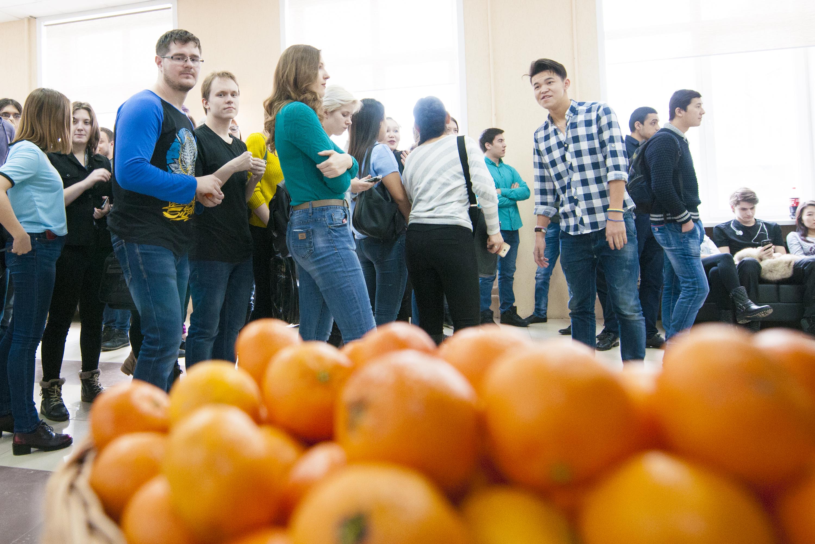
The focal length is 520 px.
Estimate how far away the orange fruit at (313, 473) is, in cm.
40.9
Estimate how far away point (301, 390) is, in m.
0.49
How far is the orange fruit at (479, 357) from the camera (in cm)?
51.2
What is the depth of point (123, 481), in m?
0.47
